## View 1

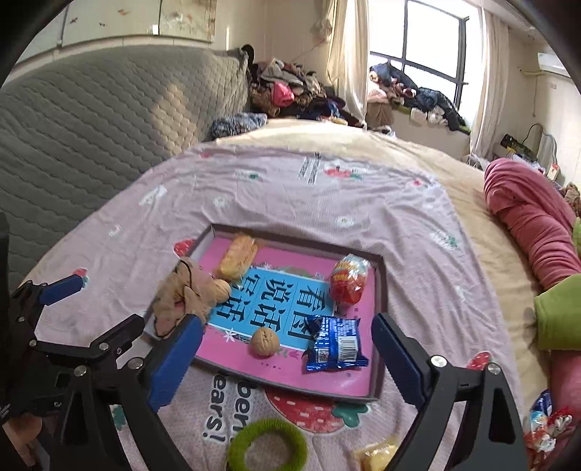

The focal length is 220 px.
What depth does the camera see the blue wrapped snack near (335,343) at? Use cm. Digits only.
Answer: 23
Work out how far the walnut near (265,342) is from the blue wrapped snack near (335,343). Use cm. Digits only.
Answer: 8
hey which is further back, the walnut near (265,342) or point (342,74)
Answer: point (342,74)
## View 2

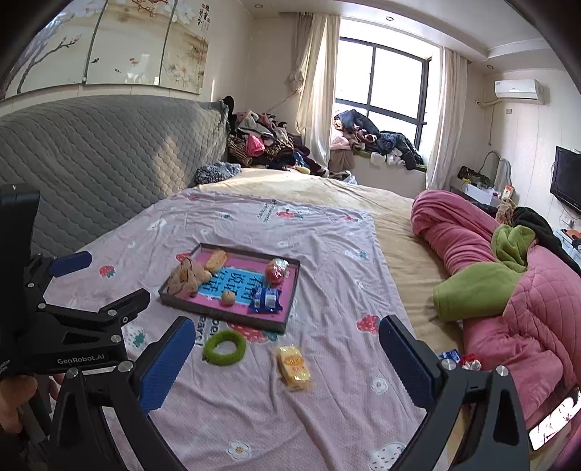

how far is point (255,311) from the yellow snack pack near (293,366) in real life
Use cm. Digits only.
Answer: 17
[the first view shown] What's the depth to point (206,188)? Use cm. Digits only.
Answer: 52
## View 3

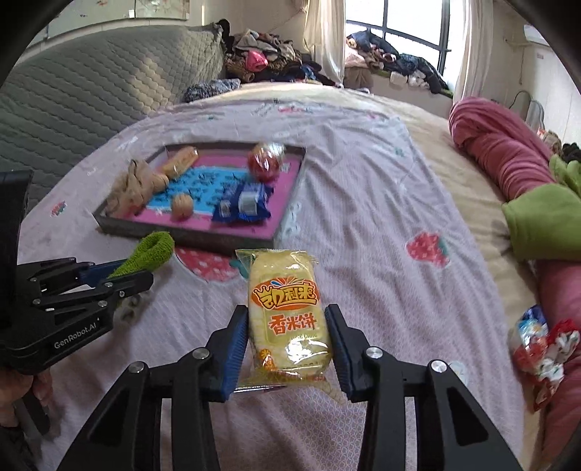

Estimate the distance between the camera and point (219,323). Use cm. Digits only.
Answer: 18
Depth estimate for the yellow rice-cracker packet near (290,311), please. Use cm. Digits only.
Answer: 11
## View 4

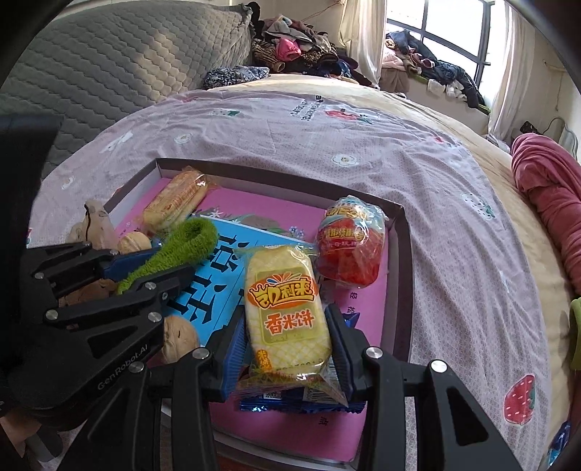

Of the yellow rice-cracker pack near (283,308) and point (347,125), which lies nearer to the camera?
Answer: yellow rice-cracker pack near (283,308)
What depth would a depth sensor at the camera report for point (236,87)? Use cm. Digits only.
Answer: 71
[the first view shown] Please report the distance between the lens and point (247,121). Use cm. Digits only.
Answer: 108
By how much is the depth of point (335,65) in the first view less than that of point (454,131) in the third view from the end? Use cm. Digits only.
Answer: 36
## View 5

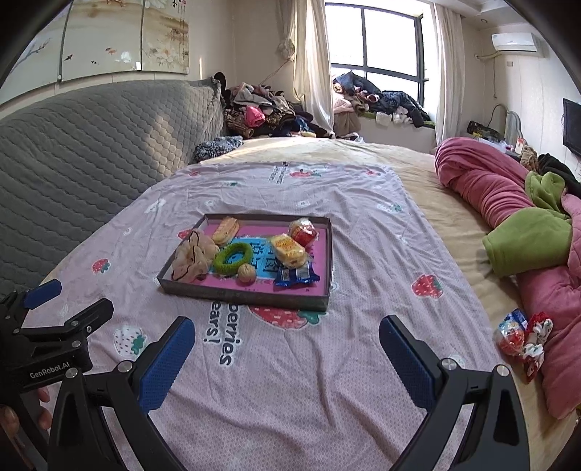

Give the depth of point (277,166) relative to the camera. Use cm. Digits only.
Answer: 87
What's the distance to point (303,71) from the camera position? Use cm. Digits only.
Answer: 188
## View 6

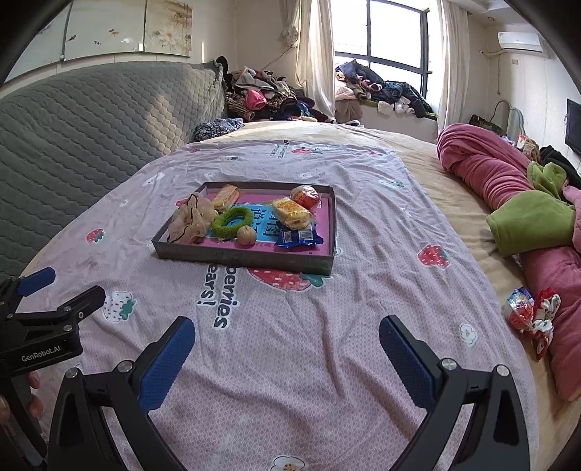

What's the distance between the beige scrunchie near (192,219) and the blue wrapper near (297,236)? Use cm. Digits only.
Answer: 18
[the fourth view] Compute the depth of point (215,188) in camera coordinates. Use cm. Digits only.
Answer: 24
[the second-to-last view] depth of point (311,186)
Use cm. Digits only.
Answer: 68
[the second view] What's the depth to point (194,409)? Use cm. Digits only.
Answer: 26
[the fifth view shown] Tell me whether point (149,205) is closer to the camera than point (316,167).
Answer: yep
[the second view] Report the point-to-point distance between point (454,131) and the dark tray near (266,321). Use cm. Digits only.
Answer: 327
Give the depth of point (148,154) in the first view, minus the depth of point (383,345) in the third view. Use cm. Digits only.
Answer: 52
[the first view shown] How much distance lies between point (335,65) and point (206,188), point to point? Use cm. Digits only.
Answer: 221
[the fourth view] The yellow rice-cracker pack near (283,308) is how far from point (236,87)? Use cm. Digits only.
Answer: 96
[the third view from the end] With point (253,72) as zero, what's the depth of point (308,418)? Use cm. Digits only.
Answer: -77
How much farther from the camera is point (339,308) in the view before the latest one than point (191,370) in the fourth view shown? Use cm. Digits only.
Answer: 27
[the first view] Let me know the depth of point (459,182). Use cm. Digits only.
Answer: 73
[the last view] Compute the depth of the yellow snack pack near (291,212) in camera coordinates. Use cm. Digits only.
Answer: 34
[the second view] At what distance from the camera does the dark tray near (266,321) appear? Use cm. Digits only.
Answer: 43
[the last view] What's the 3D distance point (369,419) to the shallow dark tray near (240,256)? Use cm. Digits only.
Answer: 27
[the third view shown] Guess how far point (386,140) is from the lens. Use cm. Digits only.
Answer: 46
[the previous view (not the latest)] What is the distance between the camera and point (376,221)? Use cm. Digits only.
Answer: 51
